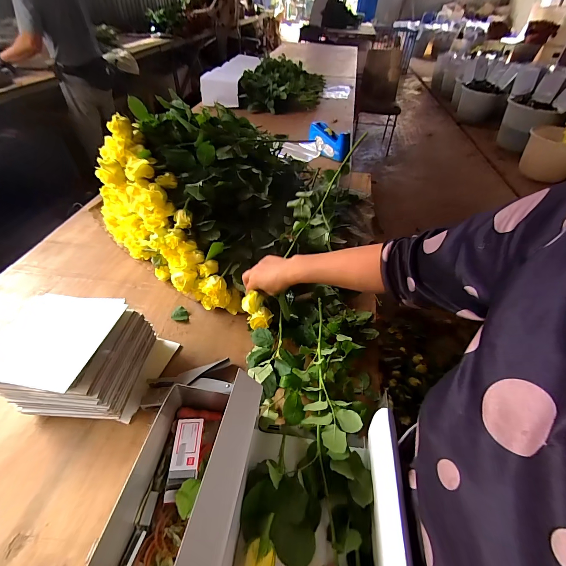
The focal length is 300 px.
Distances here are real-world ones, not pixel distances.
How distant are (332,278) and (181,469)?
348 mm

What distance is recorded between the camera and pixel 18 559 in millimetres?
360

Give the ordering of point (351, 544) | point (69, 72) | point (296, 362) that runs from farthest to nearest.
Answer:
point (69, 72) > point (296, 362) > point (351, 544)

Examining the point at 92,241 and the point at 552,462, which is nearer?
the point at 552,462

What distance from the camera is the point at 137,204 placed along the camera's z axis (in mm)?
612

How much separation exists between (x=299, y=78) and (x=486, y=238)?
6.661ft

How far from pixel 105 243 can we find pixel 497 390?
918 mm

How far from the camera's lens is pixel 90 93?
208.7cm

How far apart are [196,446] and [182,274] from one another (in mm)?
312

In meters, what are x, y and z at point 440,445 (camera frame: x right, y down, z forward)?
(0.121, 0.125, 0.229)

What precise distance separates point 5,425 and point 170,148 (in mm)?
588

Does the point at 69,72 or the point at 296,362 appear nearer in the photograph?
the point at 296,362

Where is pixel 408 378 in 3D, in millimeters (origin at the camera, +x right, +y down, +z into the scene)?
(550, 417, 1300)

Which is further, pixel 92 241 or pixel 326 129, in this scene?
pixel 326 129

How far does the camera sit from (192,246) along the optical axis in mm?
608

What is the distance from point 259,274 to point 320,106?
1.605 m

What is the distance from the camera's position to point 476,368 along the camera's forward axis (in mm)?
227

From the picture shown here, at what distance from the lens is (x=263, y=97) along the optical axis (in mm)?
1671

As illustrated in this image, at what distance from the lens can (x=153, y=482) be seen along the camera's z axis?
40.5cm

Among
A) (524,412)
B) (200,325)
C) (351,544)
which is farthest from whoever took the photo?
(200,325)

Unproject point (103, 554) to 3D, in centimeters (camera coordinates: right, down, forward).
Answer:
(-21.0, 31.8, 34.8)

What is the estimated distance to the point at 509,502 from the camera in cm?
18.1

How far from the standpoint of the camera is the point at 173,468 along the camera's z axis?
0.404 metres
